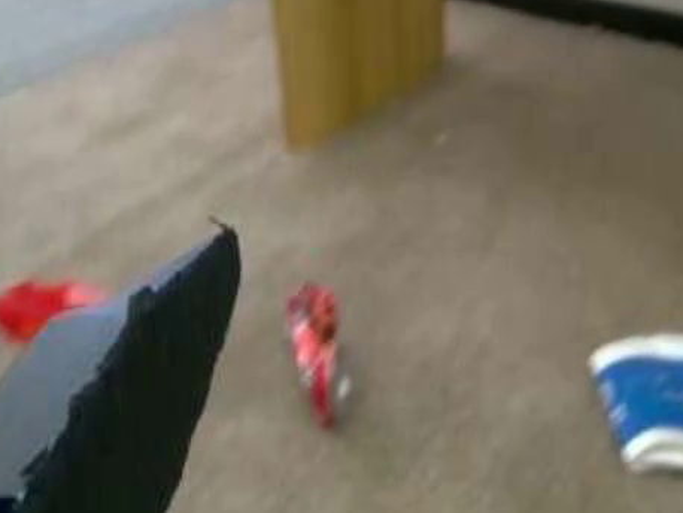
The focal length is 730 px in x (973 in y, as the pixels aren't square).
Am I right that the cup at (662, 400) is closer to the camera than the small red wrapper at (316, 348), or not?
Yes.
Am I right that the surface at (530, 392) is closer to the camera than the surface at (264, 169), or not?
Yes.
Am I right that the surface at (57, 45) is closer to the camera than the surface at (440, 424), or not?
No.
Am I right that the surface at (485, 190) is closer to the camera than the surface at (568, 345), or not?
No.
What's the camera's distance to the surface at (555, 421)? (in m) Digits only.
0.610
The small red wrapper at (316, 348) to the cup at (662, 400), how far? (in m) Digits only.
0.312
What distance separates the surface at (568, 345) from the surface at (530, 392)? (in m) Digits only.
0.070
